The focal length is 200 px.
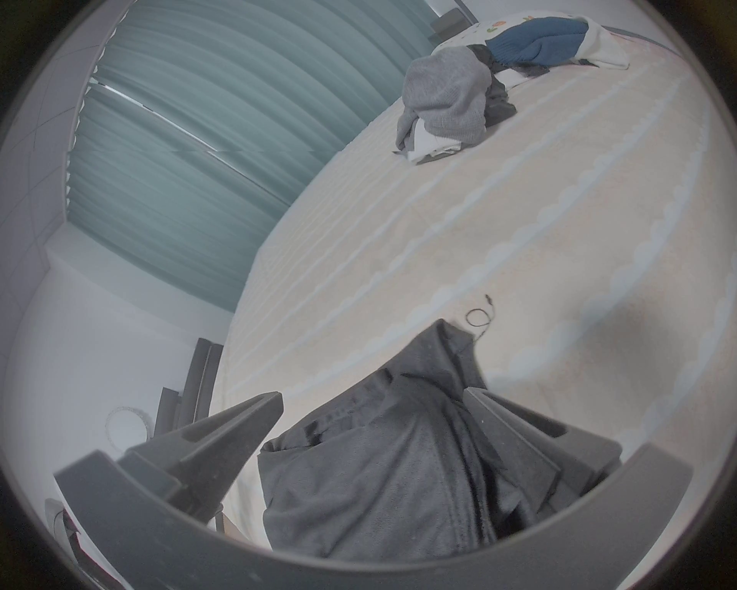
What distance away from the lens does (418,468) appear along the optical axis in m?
0.099

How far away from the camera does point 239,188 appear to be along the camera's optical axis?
124.7cm

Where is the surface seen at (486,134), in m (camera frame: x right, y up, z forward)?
(0.162, 0.223, 0.201)

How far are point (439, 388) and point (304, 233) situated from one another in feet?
1.880

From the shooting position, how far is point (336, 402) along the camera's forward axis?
0.182 metres

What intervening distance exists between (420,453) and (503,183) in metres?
0.241

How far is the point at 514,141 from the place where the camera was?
0.163 meters

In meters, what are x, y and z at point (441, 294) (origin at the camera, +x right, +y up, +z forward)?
(0.062, 0.002, 0.165)

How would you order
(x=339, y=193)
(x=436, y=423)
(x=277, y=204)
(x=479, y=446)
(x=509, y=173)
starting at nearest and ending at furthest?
1. (x=479, y=446)
2. (x=436, y=423)
3. (x=509, y=173)
4. (x=339, y=193)
5. (x=277, y=204)

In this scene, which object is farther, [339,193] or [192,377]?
[192,377]

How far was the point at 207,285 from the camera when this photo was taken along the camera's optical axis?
1911mm

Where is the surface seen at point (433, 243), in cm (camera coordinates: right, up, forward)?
(6.7, 5.4, 19.4)

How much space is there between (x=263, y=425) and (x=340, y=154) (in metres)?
1.135

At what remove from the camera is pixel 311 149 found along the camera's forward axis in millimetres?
1142

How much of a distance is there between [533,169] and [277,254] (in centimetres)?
80.4

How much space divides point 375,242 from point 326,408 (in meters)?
0.214

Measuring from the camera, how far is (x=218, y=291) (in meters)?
2.002

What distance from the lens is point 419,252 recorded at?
204mm

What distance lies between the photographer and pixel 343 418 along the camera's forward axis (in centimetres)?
16.2

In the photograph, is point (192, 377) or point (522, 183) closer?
point (522, 183)

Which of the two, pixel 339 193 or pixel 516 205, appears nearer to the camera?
pixel 516 205

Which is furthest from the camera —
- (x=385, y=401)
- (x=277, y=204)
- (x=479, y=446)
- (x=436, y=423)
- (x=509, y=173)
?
(x=277, y=204)

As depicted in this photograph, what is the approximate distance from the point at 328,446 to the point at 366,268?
0.204m
